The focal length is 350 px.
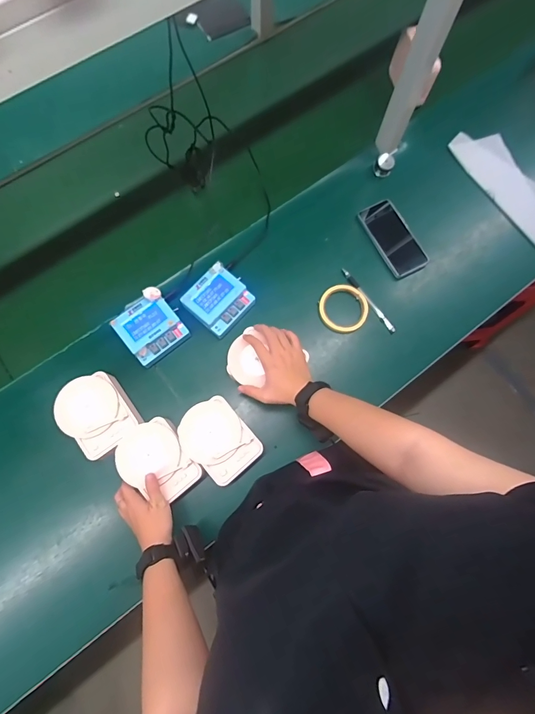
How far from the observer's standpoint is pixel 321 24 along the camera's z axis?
0.83m

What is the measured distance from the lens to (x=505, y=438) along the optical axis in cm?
144.3

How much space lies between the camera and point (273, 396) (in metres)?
0.57

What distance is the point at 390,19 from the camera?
0.76m

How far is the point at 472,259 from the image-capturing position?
28.59 inches

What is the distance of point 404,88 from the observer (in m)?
0.64

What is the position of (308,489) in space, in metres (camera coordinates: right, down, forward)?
(0.045, 0.143, 0.381)

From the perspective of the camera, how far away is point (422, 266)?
0.72 meters

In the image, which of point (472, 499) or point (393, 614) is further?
point (472, 499)

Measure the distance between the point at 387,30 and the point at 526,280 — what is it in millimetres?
632

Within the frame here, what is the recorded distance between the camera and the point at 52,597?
0.57 m

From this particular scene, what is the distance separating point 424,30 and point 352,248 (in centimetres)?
34.3

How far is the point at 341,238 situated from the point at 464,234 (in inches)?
9.75

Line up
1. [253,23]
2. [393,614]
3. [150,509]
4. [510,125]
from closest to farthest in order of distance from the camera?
[393,614] → [150,509] → [253,23] → [510,125]

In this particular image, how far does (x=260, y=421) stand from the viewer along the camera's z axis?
25.18 inches

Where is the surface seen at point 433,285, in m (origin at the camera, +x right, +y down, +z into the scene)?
(0.340, -0.146, 0.721)

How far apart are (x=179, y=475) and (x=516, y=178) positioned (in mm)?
929

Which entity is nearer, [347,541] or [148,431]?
[347,541]

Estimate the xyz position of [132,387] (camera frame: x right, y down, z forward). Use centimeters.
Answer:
(-24.8, 5.7, 64.7)

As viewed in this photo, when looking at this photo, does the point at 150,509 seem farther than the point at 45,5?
Yes

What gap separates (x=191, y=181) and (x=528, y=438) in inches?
60.72

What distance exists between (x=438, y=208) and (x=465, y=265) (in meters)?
0.13

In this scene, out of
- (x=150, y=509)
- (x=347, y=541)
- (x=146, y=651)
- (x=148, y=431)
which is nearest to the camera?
(x=347, y=541)
